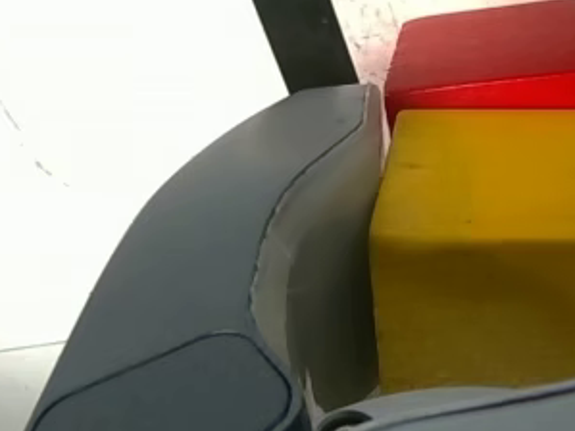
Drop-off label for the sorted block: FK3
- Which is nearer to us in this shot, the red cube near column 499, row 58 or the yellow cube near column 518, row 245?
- The closer one is the yellow cube.
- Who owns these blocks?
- The photo can't tell me that.
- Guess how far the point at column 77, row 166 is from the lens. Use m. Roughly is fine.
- It's about 0.21 metres away.
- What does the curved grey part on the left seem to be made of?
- It looks like it's made of smooth grey plastic.
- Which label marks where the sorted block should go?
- FK3
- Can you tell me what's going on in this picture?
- A close-up view shows a curved grey gripper part beside a yellow block and a red block, with a dark strip and a white surface behind them.
